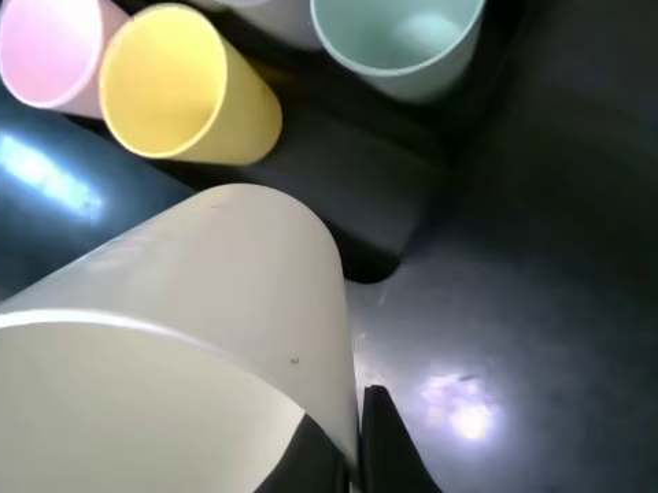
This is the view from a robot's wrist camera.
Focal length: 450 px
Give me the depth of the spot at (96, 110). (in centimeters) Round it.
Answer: 27 cm
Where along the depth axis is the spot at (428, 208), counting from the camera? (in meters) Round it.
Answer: 0.26 m
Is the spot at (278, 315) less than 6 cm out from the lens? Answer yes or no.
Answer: No
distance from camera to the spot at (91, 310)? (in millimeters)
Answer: 65 mm
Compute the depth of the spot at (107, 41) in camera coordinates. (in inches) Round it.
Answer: 9 in
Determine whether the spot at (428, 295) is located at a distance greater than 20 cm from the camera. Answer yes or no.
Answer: Yes
